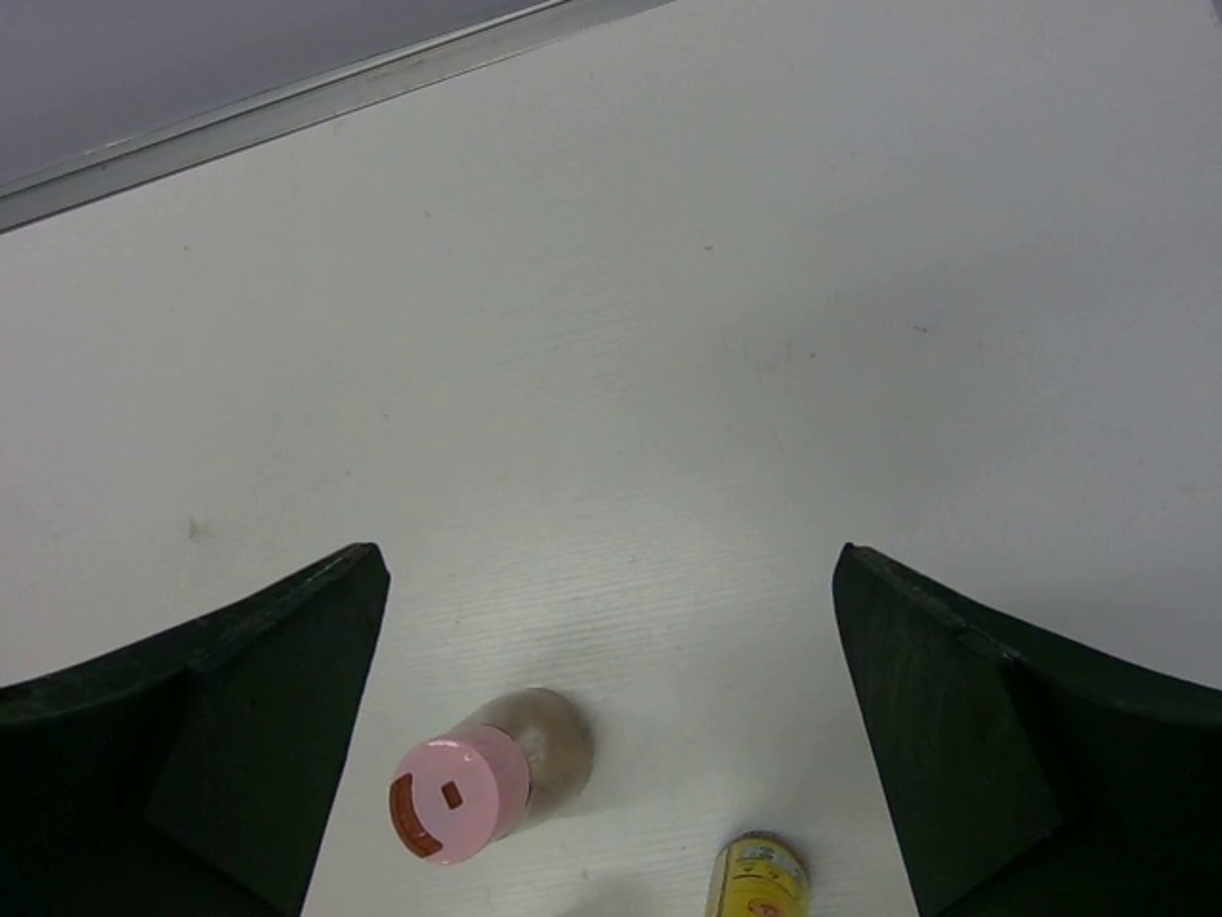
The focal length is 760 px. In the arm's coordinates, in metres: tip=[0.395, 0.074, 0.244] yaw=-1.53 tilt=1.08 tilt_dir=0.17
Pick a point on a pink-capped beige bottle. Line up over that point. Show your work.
Pink-capped beige bottle: pixel (468, 788)
Where the gripper would land: (725, 596)
Gap right in the picture ≈ -0.089 m
Gap up in the picture ≈ -0.075 m
Picture right, in the arm's axes = (cos(yaw), sin(yaw)) = (cos(-1.53), sin(-1.53)) = (0.041, -0.999)
Picture up, in the arm's axes = (-sin(yaw), cos(yaw)) = (0.999, 0.041)
Move = gap right × picture right + gap up × picture up = -0.089 × (0.041, -0.999) + (-0.075) × (0.999, 0.041) = (-0.079, 0.086) m
Target = tip + move = (0.395, 0.074) + (-0.079, 0.086) = (0.316, 0.160) m
Length of the move = √((-0.079)² + 0.086²) = 0.117 m
Lined up before the move (within 0.02 m)? 0.117 ≥ 0.02, so no
